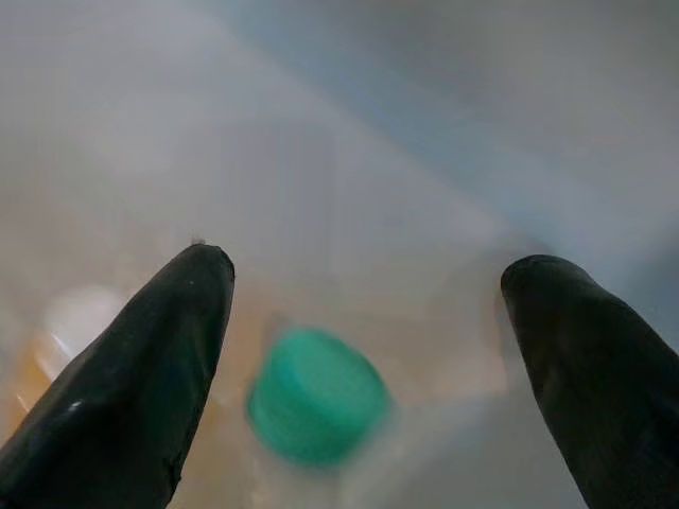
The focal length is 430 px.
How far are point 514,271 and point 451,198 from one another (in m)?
0.024

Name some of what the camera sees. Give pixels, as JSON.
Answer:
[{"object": "green-capped bottle", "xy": [316, 396]}]

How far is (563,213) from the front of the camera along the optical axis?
96 millimetres

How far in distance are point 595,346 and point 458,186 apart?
0.160 ft

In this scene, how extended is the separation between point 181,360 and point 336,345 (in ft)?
0.170

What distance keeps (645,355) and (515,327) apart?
3.2 centimetres

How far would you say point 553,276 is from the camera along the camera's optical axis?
8.7 centimetres

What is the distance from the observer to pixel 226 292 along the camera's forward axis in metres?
0.090

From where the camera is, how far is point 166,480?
0.066m

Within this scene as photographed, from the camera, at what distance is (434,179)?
105 millimetres

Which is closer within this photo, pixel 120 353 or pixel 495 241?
pixel 120 353

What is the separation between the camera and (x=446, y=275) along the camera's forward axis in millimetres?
108

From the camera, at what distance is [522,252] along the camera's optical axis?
101 millimetres

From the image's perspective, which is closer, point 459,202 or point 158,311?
point 158,311

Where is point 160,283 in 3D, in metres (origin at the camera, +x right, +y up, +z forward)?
(-0.032, -0.006, 0.077)

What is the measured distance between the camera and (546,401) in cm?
8.3

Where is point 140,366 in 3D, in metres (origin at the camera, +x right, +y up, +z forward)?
(-0.028, -0.016, 0.060)
